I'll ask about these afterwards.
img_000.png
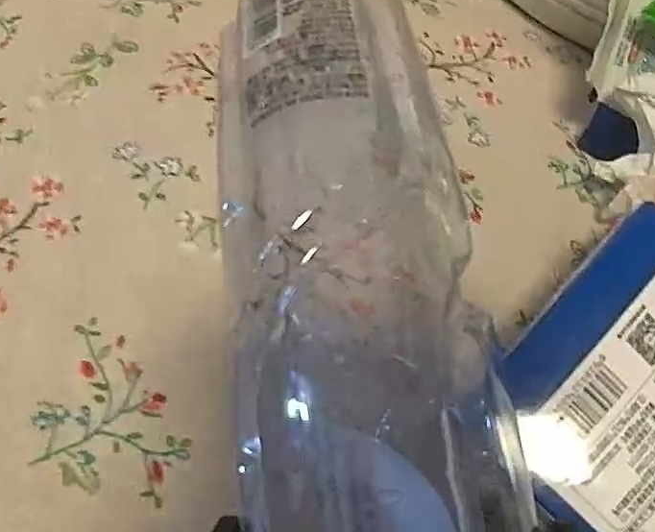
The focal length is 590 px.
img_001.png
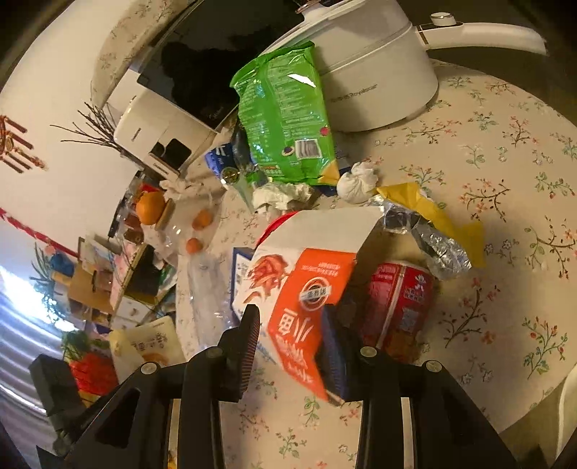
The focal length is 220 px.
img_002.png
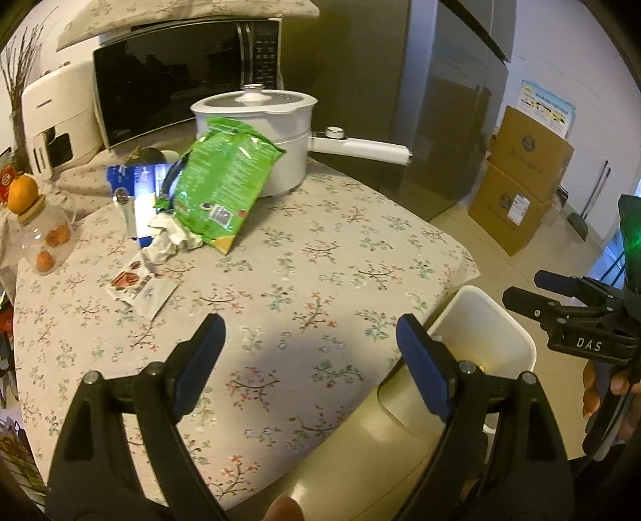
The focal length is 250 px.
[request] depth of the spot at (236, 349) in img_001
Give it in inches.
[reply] The spot at (236, 349) in img_001 sits about 3.3in away.
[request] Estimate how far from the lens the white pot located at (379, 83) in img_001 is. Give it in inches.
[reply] The depth is 7.2in.
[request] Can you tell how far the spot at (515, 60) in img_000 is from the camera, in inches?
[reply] Close to 10.5in.
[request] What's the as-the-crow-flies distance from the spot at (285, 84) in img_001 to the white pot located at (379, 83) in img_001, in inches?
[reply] I get 4.3in.
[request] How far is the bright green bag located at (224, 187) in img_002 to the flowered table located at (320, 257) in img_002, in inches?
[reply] I'd say 6.6in.
